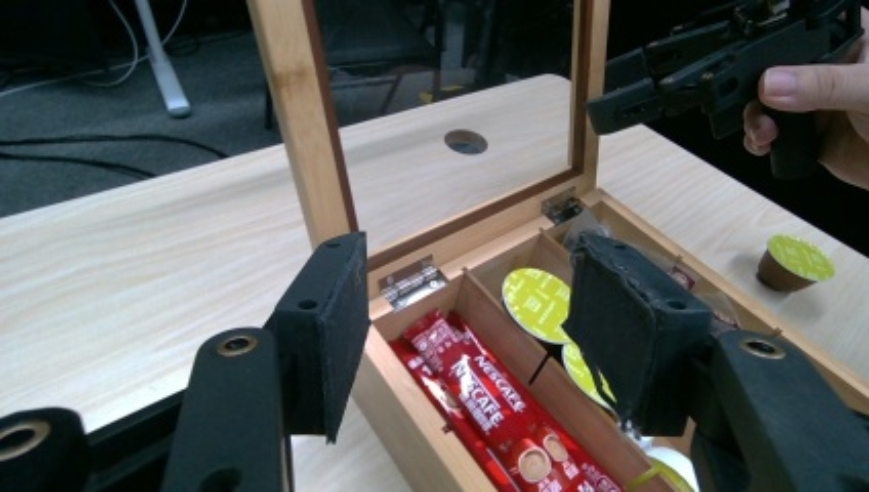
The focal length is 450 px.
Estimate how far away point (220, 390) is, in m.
0.060
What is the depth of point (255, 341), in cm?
7.0
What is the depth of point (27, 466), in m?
0.048
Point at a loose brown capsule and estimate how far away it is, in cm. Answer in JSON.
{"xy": [796, 265], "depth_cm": 37.4}
